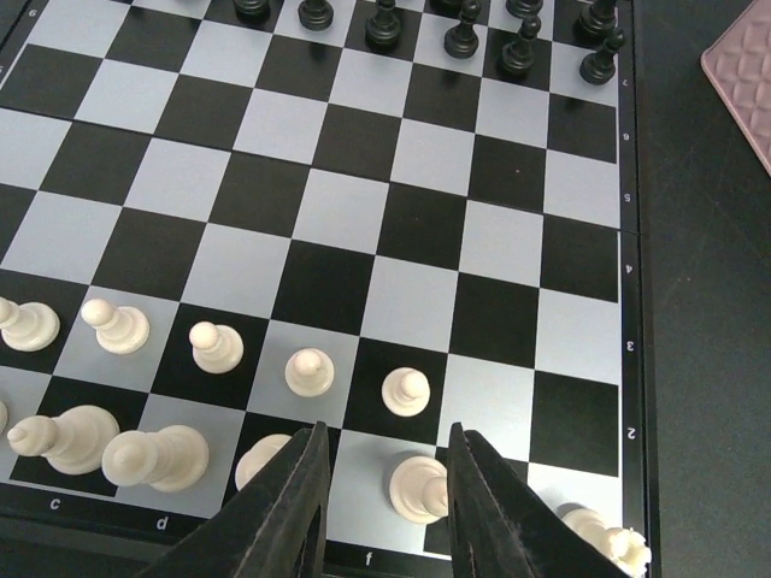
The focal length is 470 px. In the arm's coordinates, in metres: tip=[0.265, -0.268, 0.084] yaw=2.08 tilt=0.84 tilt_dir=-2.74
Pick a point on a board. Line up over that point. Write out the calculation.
Board: pixel (405, 207)
Going straight down, the gripper lands at: (368, 465)
Offset right in the picture ≈ 0.012 m
Offset up in the picture ≈ 0.094 m
Picture right, in the arm's axes = (cos(yaw), sin(yaw)) = (cos(2.08), sin(2.08)) = (-0.487, 0.873)
Picture up, in the arm's axes = (-sin(yaw), cos(yaw)) = (-0.873, -0.487)
Move = offset right × picture right + offset up × picture up = 0.012 × (-0.487, 0.873) + 0.094 × (-0.873, -0.487) = (-0.088, -0.035) m
Goal = tip + move = (0.265, -0.268) + (-0.088, -0.035) = (0.177, -0.303) m
Length of the move = √((-0.088)² + (-0.035)²) = 0.095 m
Lined up before the move (within 0.02 m)? 0.095 ≥ 0.02, so no
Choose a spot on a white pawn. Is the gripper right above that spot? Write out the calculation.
White pawn: pixel (30, 324)
Going straight down, the gripper lands at: (368, 465)
Offset right in the picture ≈ -0.108 m
Offset up in the picture ≈ 0.040 m
Picture right, in the arm's axes = (cos(yaw), sin(yaw)) = (cos(2.08), sin(2.08)) = (-0.487, 0.873)
Picture up, in the arm's axes = (-sin(yaw), cos(yaw)) = (-0.873, -0.487)
Move = offset right × picture right + offset up × picture up = -0.108 × (-0.487, 0.873) + 0.040 × (-0.873, -0.487) = (0.018, -0.114) m
Goal = tip + move = (0.265, -0.268) + (0.018, -0.114) = (0.283, -0.382) m
Length of the move = √(0.018² + (-0.114)²) = 0.115 m
Lined up (within 0.02 m)? 0.115 ≥ 0.02, so no
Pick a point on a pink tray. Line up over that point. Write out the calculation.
Pink tray: pixel (737, 63)
Going straight down, the gripper lands at: (368, 465)
Offset right in the picture ≈ 0.179 m
Offset up in the picture ≈ 0.189 m
Picture right, in the arm's axes = (cos(yaw), sin(yaw)) = (cos(2.08), sin(2.08)) = (-0.487, 0.873)
Picture up, in the arm's axes = (-sin(yaw), cos(yaw)) = (-0.873, -0.487)
Move = offset right × picture right + offset up × picture up = 0.179 × (-0.487, 0.873) + 0.189 × (-0.873, -0.487) = (-0.252, 0.064) m
Goal = tip + move = (0.265, -0.268) + (-0.252, 0.064) = (0.013, -0.204) m
Length of the move = √((-0.252)² + 0.064²) = 0.260 m
Lined up before the move (within 0.02 m)? 0.260 ≥ 0.02, so no
